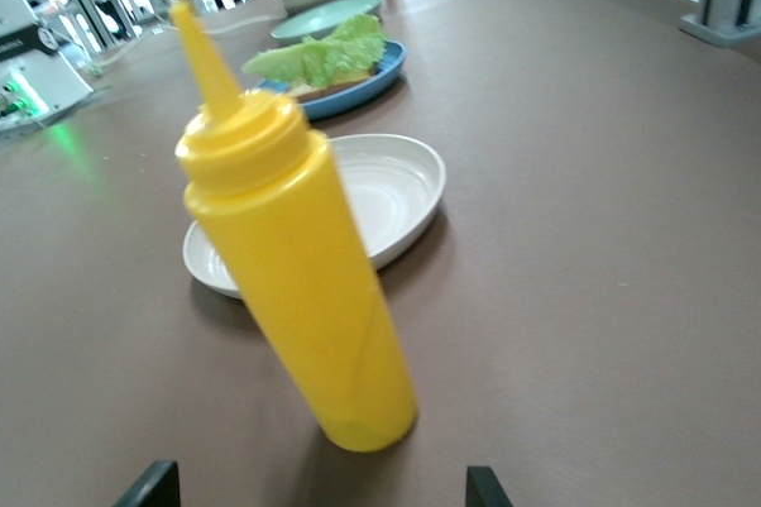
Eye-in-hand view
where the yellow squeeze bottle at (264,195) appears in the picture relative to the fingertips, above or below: Above.
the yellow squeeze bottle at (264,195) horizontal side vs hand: Left.
